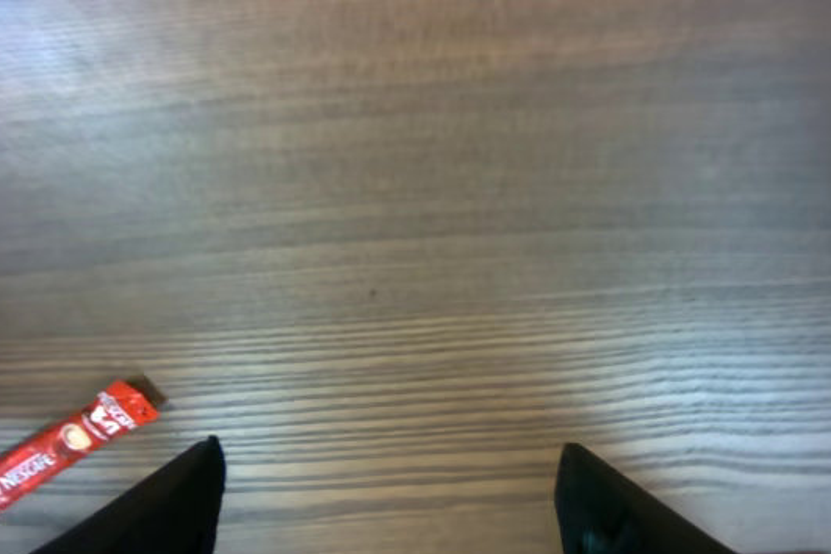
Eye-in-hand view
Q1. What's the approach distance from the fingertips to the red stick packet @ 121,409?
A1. Around 16.4 centimeters

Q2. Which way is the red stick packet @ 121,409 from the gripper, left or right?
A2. Left

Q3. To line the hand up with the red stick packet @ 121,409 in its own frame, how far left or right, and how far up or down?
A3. 15.8 centimeters left, 12.0 centimeters down

